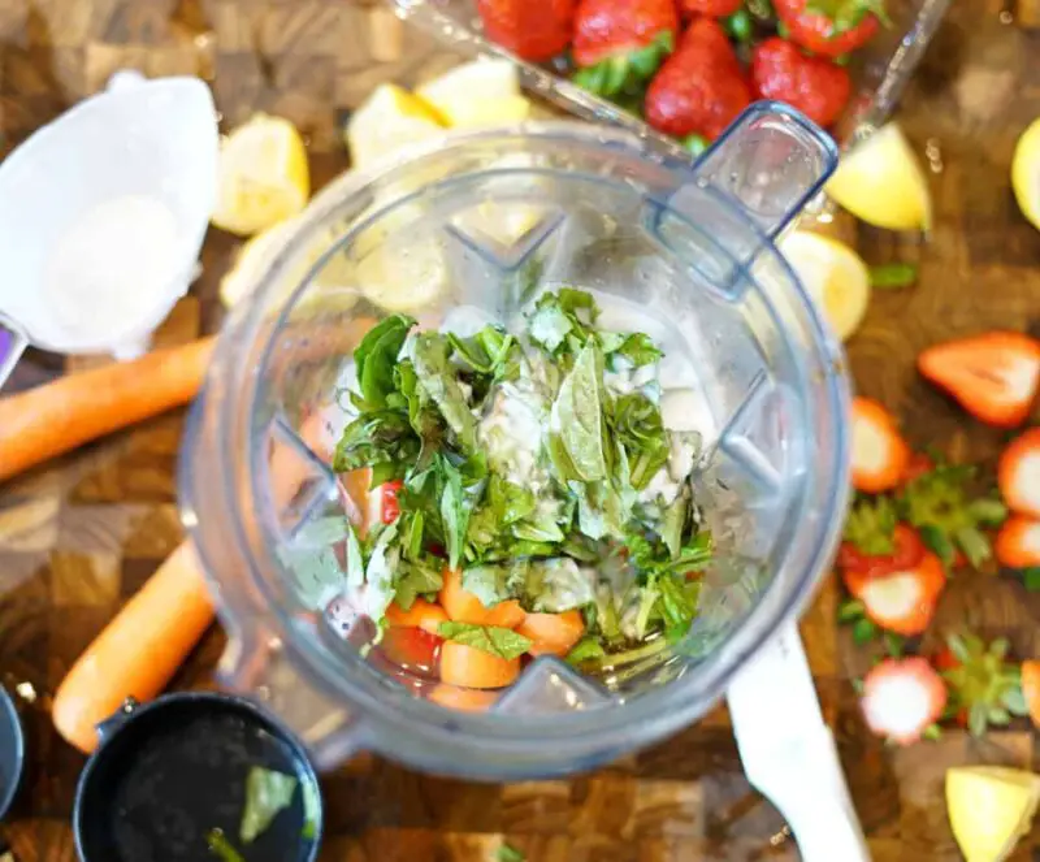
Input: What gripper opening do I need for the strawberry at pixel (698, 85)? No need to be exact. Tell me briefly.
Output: 3 centimeters or so.
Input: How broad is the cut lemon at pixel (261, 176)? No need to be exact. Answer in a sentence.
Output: My estimate is 4 centimeters.
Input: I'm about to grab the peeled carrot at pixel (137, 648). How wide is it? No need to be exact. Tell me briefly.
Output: Somewhere near 3 centimeters.
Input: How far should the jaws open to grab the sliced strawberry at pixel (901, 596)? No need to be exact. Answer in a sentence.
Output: It's about 3 centimeters across.
